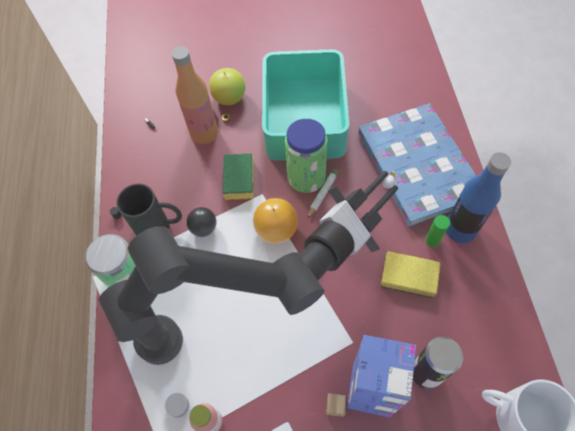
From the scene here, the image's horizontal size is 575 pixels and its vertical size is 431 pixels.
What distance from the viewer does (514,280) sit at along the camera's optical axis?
93.2 centimetres

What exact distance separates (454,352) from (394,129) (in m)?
0.489

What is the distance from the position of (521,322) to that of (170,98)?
2.745ft

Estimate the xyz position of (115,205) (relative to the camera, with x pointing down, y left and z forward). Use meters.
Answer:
(-0.020, 0.343, 1.034)

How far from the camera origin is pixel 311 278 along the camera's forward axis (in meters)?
0.715

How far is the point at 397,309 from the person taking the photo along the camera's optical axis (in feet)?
3.000

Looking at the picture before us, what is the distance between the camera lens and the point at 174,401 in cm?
84.0

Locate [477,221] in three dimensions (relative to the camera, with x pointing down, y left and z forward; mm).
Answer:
(11, -323, 890)

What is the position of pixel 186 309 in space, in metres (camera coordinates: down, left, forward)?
(0.167, 0.179, 0.928)

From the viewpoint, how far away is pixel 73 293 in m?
1.473

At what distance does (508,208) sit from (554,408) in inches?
38.60

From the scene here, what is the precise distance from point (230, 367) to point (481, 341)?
42.6 centimetres

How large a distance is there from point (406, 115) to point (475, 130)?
866 mm

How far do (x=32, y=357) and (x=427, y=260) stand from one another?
90.8 centimetres

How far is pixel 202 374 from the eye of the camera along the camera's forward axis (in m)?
0.875

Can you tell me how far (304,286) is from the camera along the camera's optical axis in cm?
70.1

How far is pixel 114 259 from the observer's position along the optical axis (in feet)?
2.815

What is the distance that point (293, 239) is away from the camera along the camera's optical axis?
3.229 ft
